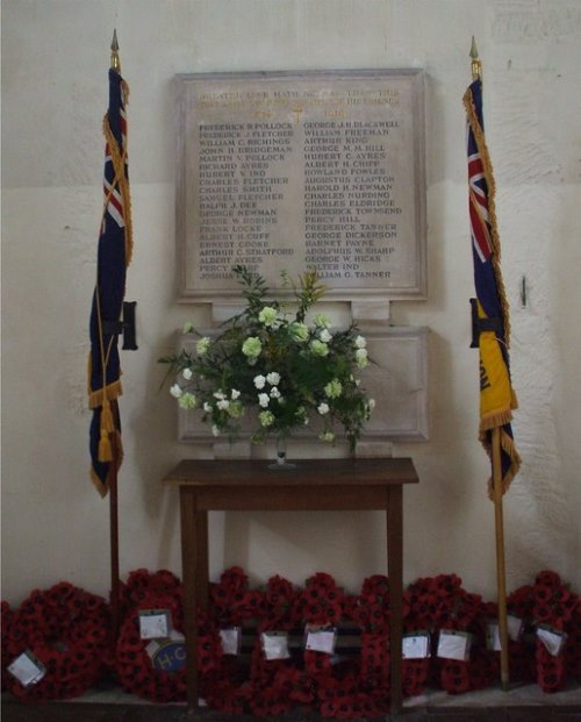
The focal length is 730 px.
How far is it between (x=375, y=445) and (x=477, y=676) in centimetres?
102

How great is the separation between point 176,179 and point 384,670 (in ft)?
7.49

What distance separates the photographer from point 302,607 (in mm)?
3148

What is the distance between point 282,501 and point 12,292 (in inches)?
64.8

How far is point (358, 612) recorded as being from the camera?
10.0 ft

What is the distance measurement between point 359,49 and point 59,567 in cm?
274

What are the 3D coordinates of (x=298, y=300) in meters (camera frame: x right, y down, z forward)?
(0.03, -0.27, 3.30)

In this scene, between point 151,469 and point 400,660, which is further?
point 151,469

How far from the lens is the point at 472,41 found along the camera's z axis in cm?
304

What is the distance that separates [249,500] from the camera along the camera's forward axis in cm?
284

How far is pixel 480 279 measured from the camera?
294 cm

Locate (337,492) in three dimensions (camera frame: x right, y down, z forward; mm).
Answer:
(181, 506, 2828)

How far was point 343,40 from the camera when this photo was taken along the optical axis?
335 centimetres

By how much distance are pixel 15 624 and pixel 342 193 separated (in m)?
2.37

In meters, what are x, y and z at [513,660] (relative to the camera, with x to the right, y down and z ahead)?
(0.92, 1.24, 3.05)

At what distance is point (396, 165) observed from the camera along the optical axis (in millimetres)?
3307

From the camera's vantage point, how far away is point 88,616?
3.16 metres

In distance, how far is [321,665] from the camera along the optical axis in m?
2.94

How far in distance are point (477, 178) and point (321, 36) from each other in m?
1.04
